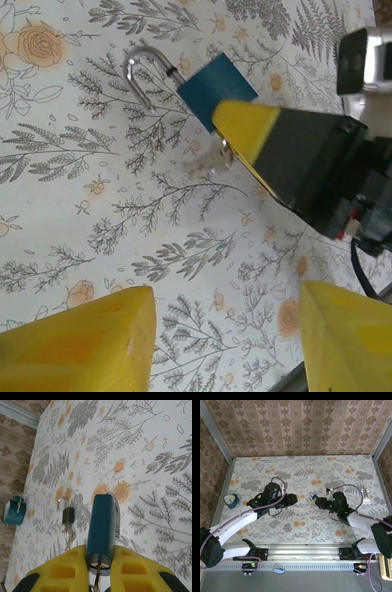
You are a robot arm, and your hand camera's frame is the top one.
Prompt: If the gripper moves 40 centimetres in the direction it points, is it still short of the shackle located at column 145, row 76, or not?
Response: no

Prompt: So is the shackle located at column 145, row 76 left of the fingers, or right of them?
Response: Going by the photo, left.

